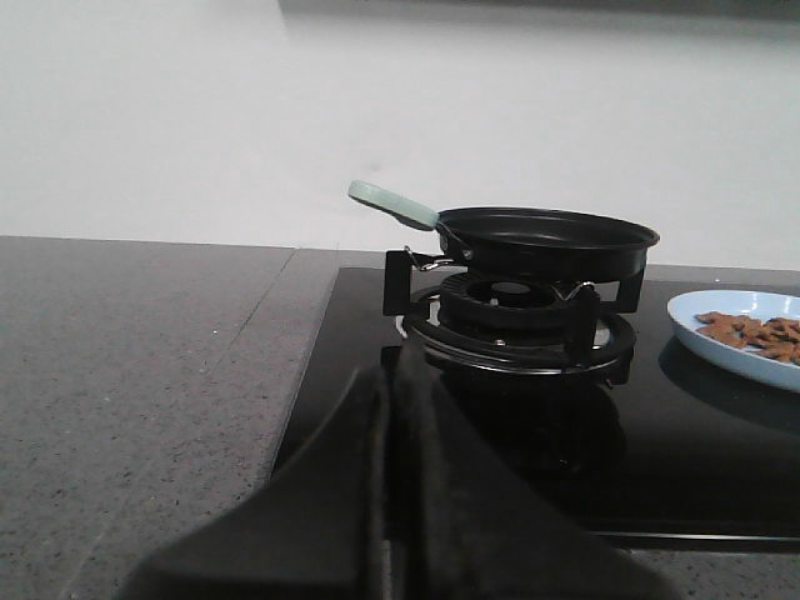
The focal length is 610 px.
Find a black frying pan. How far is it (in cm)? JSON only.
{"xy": [609, 250], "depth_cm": 39.4}
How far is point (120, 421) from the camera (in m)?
0.34
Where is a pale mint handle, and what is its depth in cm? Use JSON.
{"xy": [413, 213], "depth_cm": 40.5}
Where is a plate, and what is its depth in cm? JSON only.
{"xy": [759, 305], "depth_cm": 54.4}
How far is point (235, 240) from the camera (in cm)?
74.3
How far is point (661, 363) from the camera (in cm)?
44.0
